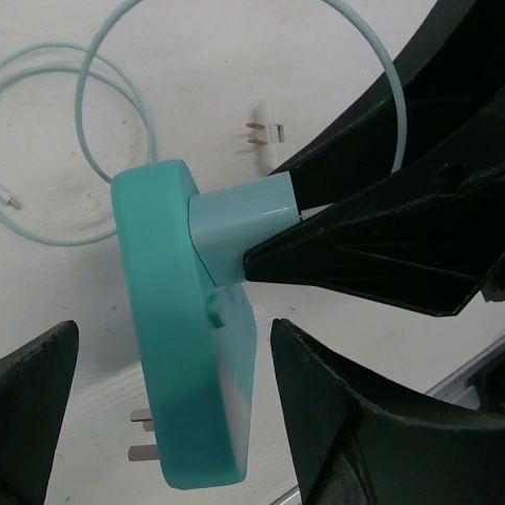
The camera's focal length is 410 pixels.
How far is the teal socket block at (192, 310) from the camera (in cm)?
16.2
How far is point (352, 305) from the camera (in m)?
0.353
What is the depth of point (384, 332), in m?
0.362
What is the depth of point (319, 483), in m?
0.096
